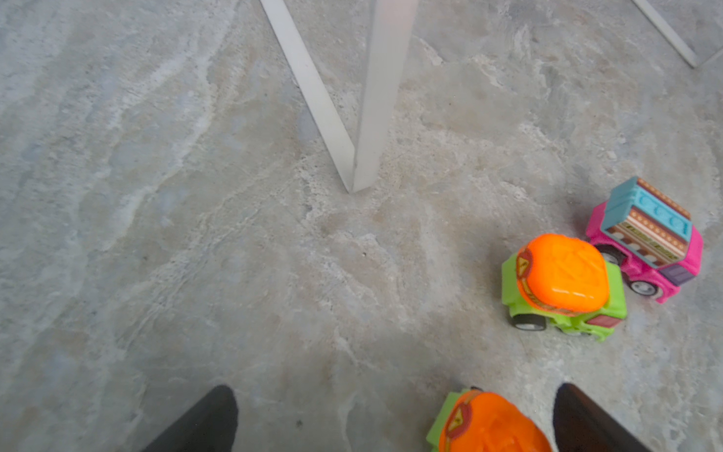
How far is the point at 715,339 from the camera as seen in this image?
5.78 inches

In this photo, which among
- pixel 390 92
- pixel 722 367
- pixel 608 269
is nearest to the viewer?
pixel 390 92

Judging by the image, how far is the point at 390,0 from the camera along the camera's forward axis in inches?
2.76

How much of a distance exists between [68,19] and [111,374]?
0.511 ft

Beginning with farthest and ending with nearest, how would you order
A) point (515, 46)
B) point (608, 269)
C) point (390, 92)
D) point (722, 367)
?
point (515, 46) → point (722, 367) → point (608, 269) → point (390, 92)

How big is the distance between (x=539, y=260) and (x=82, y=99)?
0.198 metres

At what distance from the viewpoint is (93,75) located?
159 mm

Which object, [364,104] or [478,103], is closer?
[364,104]

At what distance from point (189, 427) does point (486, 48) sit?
22.4 centimetres

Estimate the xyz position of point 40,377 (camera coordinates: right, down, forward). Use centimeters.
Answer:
(-10.0, 4.4, 11.9)

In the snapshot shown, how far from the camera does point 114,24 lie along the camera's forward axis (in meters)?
0.171

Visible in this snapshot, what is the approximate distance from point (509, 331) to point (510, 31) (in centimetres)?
18.3

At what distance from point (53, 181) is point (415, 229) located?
14.4cm

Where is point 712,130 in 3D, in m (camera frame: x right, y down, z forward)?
(0.242, -0.061, 0.200)

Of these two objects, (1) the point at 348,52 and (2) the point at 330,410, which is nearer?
(2) the point at 330,410

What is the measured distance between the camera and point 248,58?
17.4 centimetres

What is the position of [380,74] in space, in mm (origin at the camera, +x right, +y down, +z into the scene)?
(6, -39, 89)

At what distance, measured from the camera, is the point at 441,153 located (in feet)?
0.547

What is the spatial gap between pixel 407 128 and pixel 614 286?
0.371 feet

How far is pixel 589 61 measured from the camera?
208 millimetres

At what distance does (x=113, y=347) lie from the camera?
123 millimetres

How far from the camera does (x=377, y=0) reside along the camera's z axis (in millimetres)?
70

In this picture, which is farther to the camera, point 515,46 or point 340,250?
point 515,46
